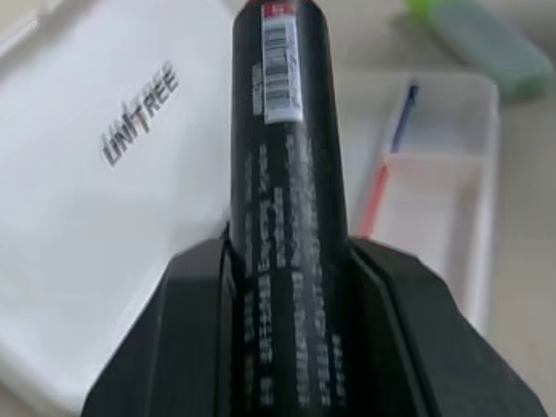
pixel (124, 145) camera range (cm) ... 19
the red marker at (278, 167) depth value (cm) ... 10
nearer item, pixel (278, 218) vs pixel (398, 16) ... pixel (278, 218)
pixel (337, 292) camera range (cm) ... 8
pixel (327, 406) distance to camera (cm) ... 7
